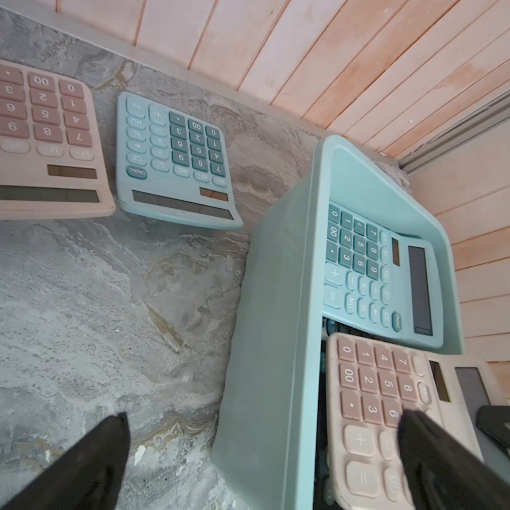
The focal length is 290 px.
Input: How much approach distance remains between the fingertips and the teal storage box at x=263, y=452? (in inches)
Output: 1.9 inches
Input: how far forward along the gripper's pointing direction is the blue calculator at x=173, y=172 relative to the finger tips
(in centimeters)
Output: 22.6 centimeters
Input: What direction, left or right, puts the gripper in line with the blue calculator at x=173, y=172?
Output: left
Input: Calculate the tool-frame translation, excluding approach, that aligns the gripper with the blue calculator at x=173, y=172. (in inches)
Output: 3.5 inches to the left, 1.3 inches up
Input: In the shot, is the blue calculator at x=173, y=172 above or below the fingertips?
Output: above
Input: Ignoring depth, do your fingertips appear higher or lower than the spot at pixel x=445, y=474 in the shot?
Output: higher
